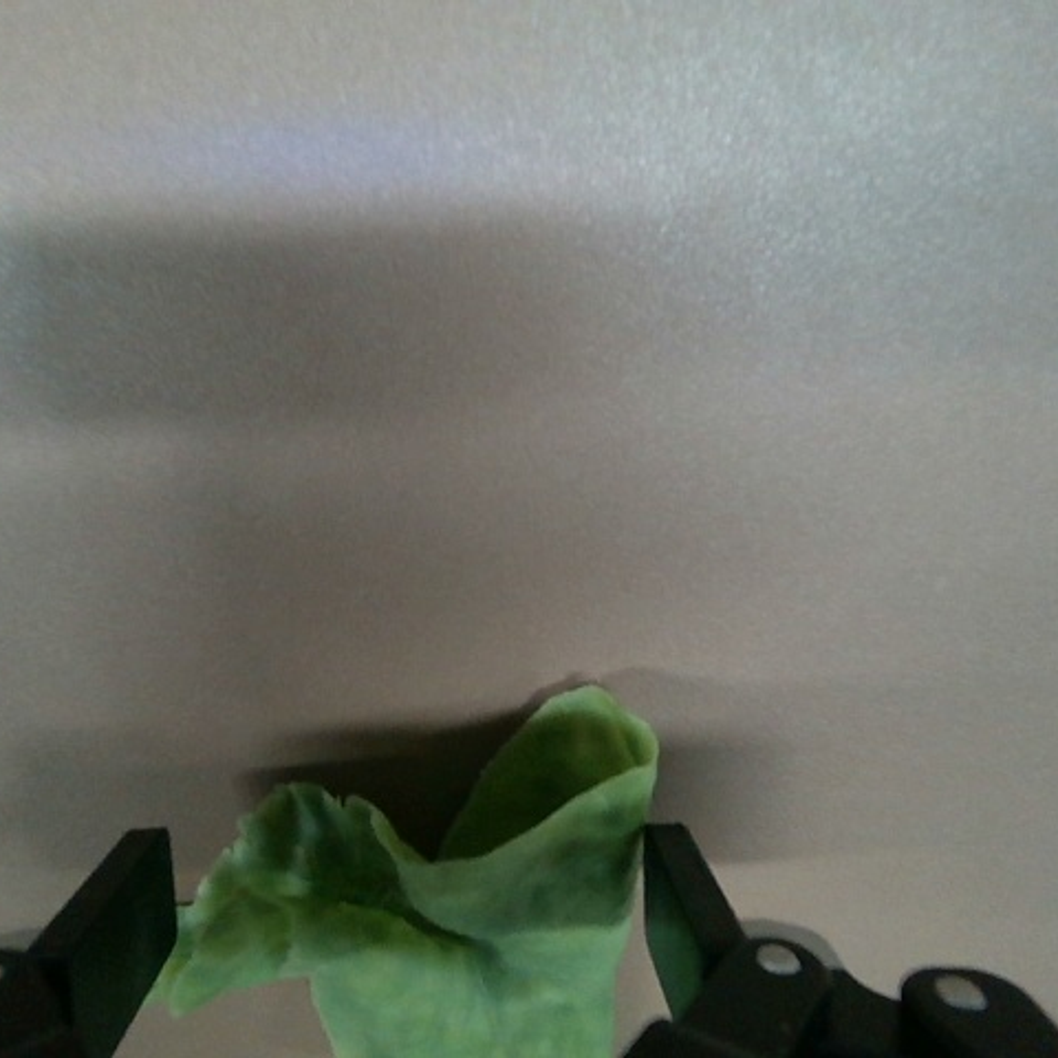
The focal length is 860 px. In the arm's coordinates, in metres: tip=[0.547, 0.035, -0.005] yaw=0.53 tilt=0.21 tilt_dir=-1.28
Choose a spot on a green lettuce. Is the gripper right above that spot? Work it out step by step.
Green lettuce: at (450, 913)
Where the gripper would land: (410, 842)
Offset right in the image: about 0.010 m
Offset up in the image: about 0.008 m (measured parallel to the ground, though from here the point appears below the landing spot)
Image right, in the arm's axes = (cos(yaw), sin(yaw)) = (cos(0.53), sin(0.53)) = (0.863, 0.506)
Image up, in the arm's axes = (-sin(yaw), cos(yaw)) = (-0.506, 0.863)
Move = offset right * image right + offset up * image up = 0.010 * (0.863, 0.506) + 0.008 * (-0.506, 0.863) = (0.005, 0.012) m
Goal = tip + move = (0.547, 0.035) + (0.005, 0.012) = (0.552, 0.047) m
Length of the move = sqrt(0.005^2 + 0.012^2) = 0.013 m
Lined up (within 0.02 m)? 0.013 < 0.02, so yes
